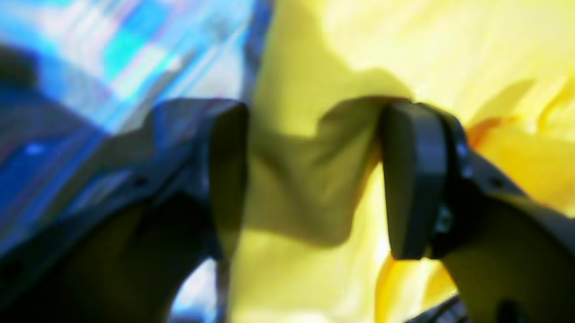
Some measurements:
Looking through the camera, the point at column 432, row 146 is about 8 centimeters away.
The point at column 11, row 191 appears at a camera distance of 9 centimeters.
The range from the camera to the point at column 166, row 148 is 10 centimeters.
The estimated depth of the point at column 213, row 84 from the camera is 10 centimeters.
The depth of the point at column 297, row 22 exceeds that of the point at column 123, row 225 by 3 centimeters.
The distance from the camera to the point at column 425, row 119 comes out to 9 centimeters.
